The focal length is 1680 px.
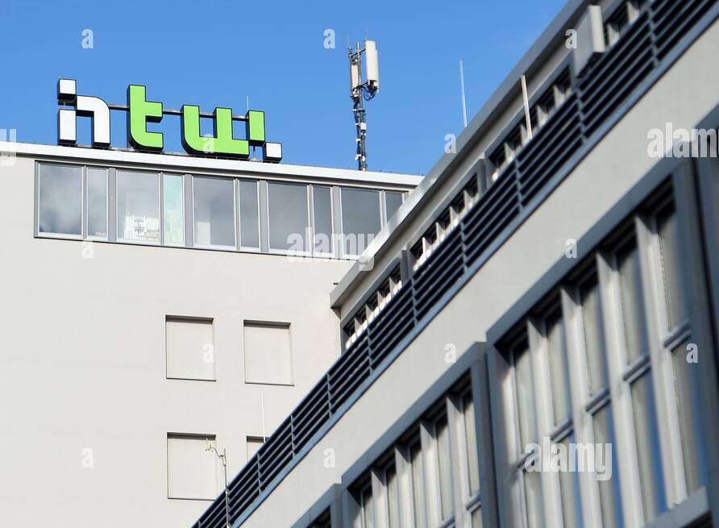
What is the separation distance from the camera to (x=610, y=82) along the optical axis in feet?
67.3

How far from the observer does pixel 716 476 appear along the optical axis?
17.2 meters

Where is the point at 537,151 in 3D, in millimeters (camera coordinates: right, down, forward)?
(2349, -1480, 22301)

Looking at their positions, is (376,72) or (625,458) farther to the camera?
(376,72)

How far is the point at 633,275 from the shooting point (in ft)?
64.8

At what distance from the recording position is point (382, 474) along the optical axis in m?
27.2

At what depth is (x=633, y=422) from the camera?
19.4 m

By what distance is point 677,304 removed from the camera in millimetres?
18637

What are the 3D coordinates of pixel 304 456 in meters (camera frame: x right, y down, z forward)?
(-1.00, 3.50, 30.54)

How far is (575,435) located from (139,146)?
32.8 m

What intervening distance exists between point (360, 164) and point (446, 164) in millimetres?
21289

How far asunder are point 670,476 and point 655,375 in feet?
3.81

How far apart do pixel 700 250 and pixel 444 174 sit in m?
17.5

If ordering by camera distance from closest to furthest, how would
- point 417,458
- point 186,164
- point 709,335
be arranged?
point 709,335 → point 417,458 → point 186,164

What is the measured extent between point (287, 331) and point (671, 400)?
110 ft

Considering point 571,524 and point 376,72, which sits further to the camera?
point 376,72

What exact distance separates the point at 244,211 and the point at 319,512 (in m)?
23.9

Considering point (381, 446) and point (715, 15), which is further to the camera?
point (381, 446)

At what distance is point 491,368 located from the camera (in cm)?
2286

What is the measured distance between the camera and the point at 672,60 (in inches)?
742

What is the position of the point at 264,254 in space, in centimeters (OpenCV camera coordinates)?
(-292, -30, 5181)

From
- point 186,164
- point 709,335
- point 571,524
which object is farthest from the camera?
point 186,164

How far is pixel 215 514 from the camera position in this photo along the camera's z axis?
35.4 meters
